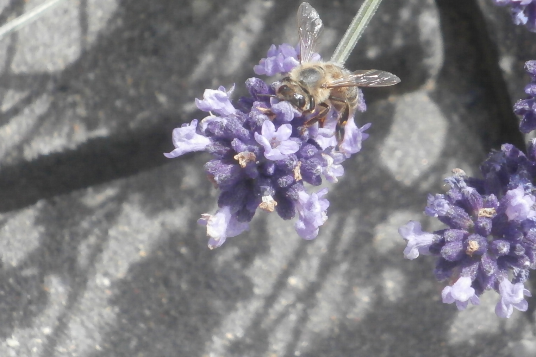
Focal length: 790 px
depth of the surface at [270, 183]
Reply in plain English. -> The surface at [270, 183] has a depth from the camera of 82 mm.
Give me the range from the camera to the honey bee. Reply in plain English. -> The honey bee is at a depth of 89 mm.
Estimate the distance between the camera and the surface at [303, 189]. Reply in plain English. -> From the lens, the surface at [303, 189] is about 83 mm away.
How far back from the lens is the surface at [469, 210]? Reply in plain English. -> The image puts the surface at [469, 210] at a depth of 86 mm.
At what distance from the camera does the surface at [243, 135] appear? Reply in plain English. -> Relative to the camera, the surface at [243, 135] sits at a depth of 81 mm.
